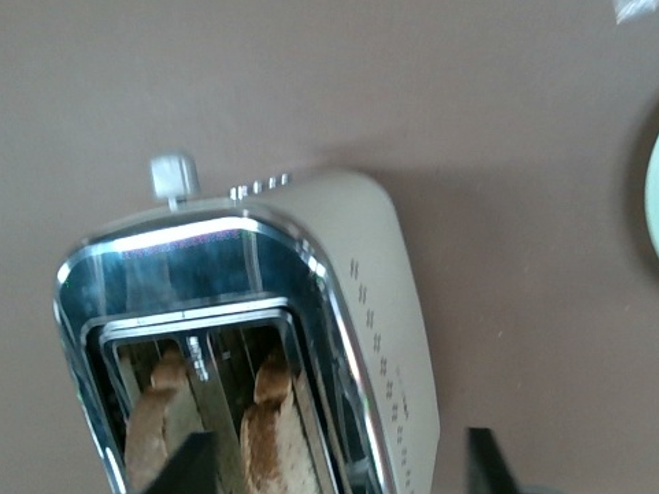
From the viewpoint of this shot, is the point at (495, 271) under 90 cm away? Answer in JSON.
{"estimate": true}
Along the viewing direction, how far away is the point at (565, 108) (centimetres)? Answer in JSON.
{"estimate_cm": 34.9}
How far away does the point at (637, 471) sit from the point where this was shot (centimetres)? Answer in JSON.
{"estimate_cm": 39.4}
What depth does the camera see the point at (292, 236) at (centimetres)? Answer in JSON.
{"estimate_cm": 23.1}
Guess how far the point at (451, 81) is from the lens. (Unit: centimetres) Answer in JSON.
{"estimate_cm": 36.5}
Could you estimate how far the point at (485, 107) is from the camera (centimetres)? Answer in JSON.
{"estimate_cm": 36.2}
